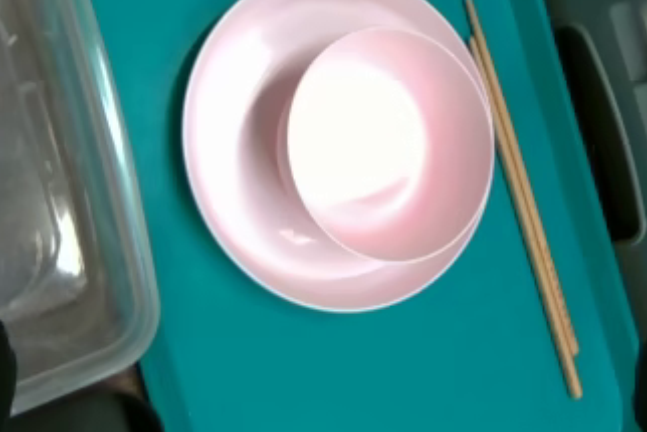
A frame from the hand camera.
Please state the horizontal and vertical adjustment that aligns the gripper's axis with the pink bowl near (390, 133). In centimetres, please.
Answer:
3.7 cm to the right, 10.0 cm down
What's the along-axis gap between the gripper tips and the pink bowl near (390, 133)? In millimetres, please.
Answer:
about 265 mm
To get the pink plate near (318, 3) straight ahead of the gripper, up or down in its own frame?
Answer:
down
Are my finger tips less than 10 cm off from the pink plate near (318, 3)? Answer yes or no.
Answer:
no
